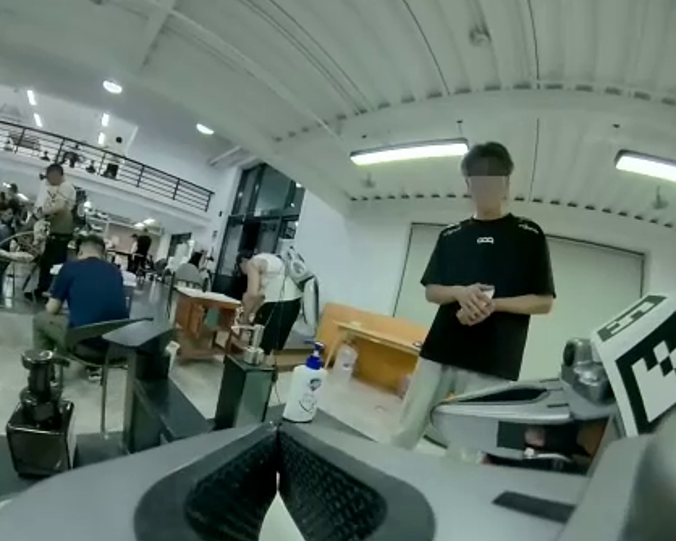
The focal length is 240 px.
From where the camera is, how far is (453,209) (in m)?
3.65

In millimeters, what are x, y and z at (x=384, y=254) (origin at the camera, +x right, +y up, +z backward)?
(750, 266, -4093)

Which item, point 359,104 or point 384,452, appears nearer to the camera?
point 384,452

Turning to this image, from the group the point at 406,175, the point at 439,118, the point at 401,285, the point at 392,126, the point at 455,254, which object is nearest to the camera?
the point at 455,254

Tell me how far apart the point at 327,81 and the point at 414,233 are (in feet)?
8.71

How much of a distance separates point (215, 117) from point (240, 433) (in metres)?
3.04

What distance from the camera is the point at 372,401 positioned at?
2683mm

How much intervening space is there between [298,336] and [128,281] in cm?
278.9

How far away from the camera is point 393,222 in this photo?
412.7 cm

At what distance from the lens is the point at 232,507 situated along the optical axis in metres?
0.06

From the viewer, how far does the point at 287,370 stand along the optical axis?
9.444 feet

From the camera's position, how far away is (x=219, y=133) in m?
2.45

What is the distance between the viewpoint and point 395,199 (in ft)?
13.53

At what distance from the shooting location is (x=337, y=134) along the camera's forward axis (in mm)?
2477

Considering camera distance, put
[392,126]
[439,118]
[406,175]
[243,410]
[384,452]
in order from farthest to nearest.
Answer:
[406,175] → [392,126] → [439,118] → [243,410] → [384,452]

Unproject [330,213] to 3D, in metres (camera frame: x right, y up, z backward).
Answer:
(-0.120, 1.086, -4.739)

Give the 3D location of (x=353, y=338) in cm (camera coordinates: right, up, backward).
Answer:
(25.8, -103.6, -372.3)

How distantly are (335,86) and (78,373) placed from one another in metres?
3.22

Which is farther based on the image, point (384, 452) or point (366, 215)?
point (366, 215)

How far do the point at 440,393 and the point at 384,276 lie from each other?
3.10 meters

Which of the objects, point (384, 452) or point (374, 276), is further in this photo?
point (374, 276)

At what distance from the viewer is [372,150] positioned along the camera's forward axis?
2.41 meters

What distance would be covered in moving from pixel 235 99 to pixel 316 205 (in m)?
2.83
